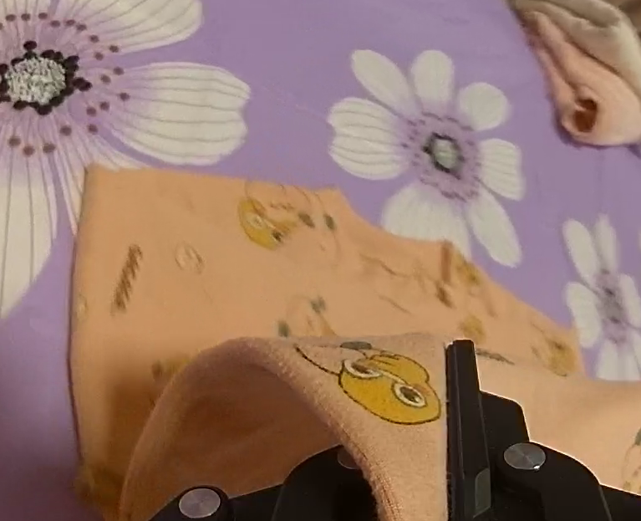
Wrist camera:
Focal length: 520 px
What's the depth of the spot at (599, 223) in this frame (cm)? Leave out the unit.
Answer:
57.3
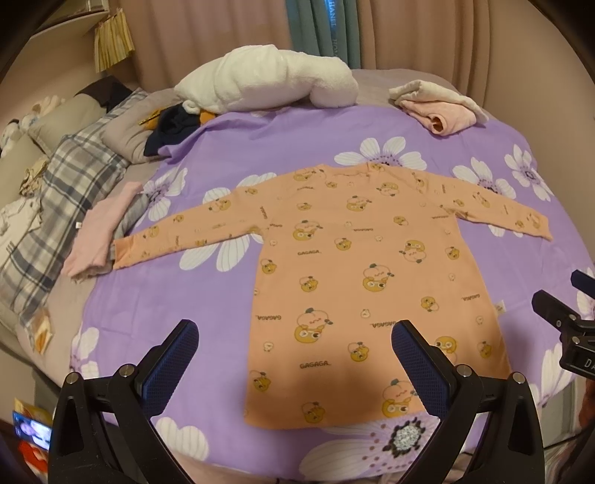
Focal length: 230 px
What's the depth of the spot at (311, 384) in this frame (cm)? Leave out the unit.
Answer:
23.5
